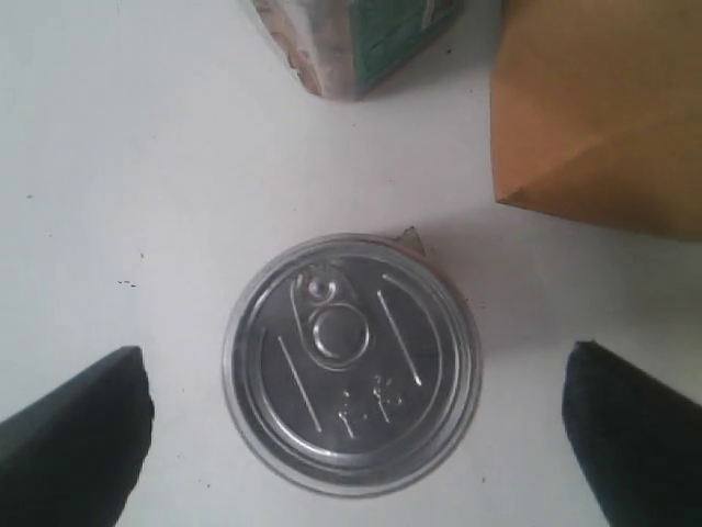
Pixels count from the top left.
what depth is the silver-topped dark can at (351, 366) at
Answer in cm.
15.4 centimetres.
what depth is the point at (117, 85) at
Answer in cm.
28.6 centimetres.
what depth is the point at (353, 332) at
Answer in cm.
15.5 centimetres.
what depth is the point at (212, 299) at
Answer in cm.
27.7 centimetres.
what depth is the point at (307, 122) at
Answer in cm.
28.3 centimetres.
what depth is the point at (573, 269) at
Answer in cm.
27.4 centimetres.
